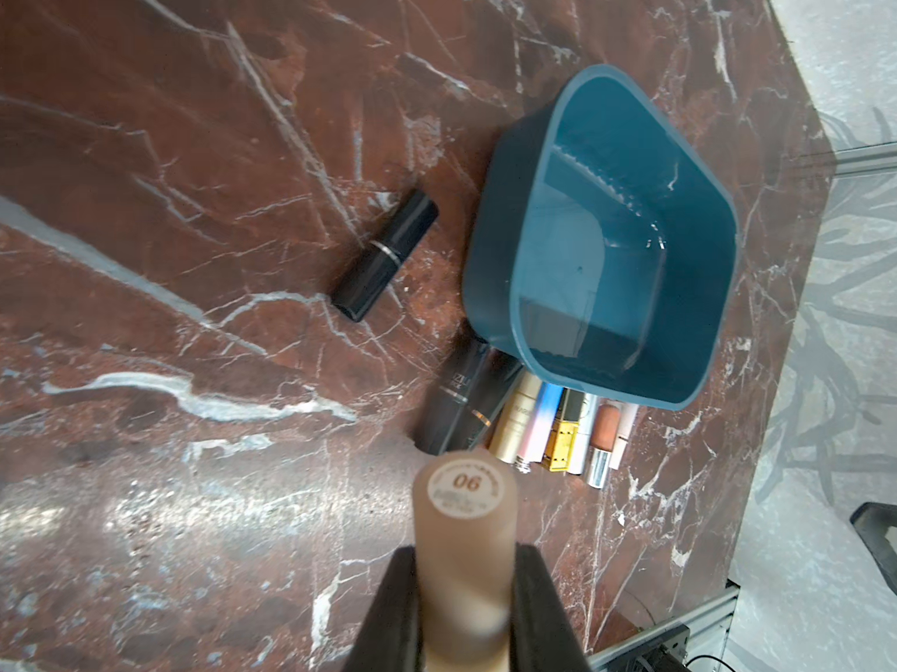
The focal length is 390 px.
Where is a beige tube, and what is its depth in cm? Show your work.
Position in the image: (465, 489)
Endpoints: (417, 573), (512, 573)
Size in pixels = 512 − 417 = 95 px
Real size ≈ 1.8 cm
Depth = focal length × real size / size in pixels = 390 × 1.8 / 95 = 7.4 cm
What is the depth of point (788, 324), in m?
0.644
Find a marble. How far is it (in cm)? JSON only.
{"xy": [165, 460], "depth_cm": 17.6}
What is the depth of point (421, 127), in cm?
22.2
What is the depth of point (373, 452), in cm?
23.7
